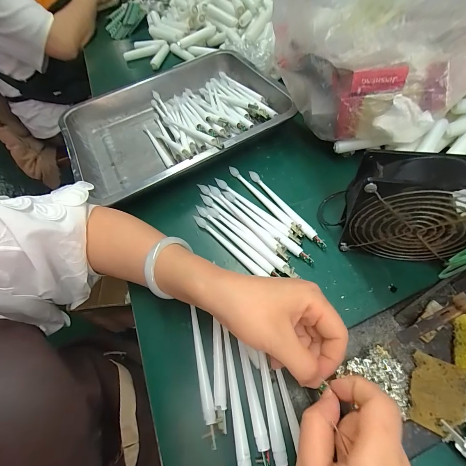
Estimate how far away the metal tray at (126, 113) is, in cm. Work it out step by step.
Opposite edges: (74, 177), (283, 85)
Actual size ≈ 38.7 cm
Size in the image = √((283 − 74)² + (177 − 85)²) = 228 px
Focal length ≈ 270 px
Distance from the camera = focal length × actual size / size in the image = 270 × 38.7 / 228 = 45.8 cm
